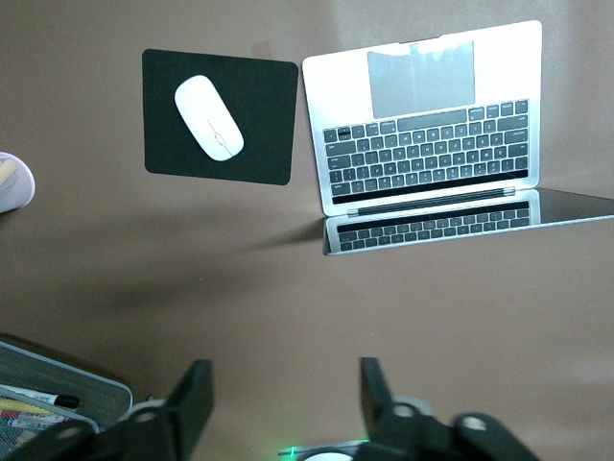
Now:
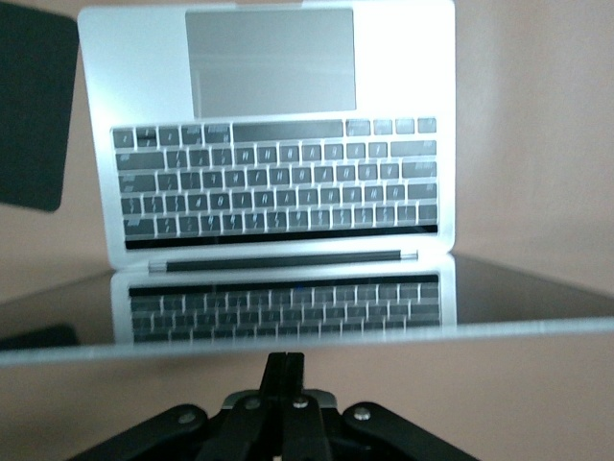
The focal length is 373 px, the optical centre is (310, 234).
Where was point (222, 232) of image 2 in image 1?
[391, 187]
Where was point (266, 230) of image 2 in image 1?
[419, 183]
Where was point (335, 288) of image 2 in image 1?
[462, 217]
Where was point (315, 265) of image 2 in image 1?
[450, 202]
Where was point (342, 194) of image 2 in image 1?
[466, 156]
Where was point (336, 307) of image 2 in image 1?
[463, 226]
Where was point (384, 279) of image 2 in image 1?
[493, 208]
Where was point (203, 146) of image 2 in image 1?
[379, 135]
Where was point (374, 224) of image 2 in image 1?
[486, 173]
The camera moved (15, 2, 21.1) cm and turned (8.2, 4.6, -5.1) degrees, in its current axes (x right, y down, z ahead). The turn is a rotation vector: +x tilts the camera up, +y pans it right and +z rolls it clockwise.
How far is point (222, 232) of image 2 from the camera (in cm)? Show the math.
Same point in image 1: (391, 187)
Lens distortion: small
Without the rotation = (391, 187) rotated by (-8.2, -4.6, 5.1) degrees = (361, 247)
Parallax in x = 361 − 222 = 139 px
Pixels from centre = 361 − 310 = 51 px
Depth = (focal length × move right − pixels from centre × move ahead) / parallax = (373 × 15 − 51 × 21.1) / 139 = (5595 − 1076.1) / 139 = 4518.9 / 139 = 32.5 cm
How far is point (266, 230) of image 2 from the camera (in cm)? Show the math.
Same point in image 1: (419, 183)
Lens distortion: small
Without the rotation = (419, 183) rotated by (-8.2, -4.6, 5.1) degrees = (388, 245)
Parallax in x = 388 − 266 = 122 px
Pixels from centre = 388 − 310 = 78 px
Depth = (focal length × move right − pixels from centre × move ahead) / parallax = (373 × 15 − 78 × 21.1) / 122 = (5595 − 1645.8) / 122 = 3949.2 / 122 = 32.4 cm
